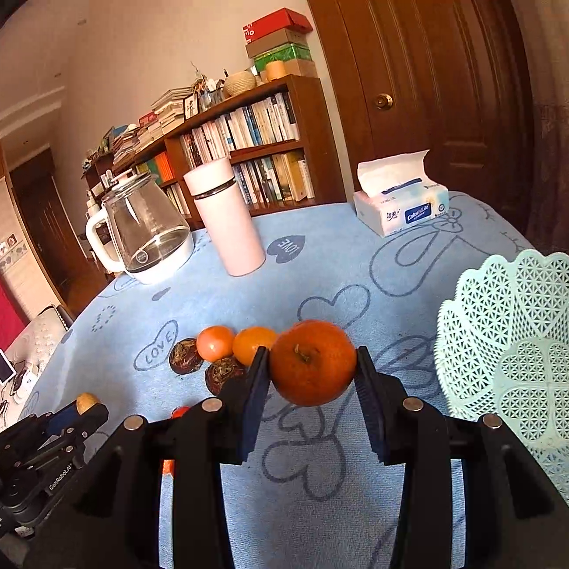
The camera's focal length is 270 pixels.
[request] With the camera looking straight north, which compass direction, east or west, leads from the orange at (314, 356) toward the tissue pack?
[reply] East.
[request] Which of the orange at (314, 356) or the tissue pack survives longer if the picture is cropped downward from its top?
[reply] The orange.
[request] With a depth crop keeping only points closer than some threshold, which of the tissue pack or the orange at (314, 356) could be kept while the other is removed?
[reply] The orange.
[request] Which way should the wrist shift in the image, right or left, to go from hovering above the tissue pack to hovering above the orange at (314, 356)?
[reply] Left.
[request] If this photo were rotated 180 degrees, which would then sit nearer the bottom edge, the tissue pack or the orange at (314, 356)?
[reply] The tissue pack.
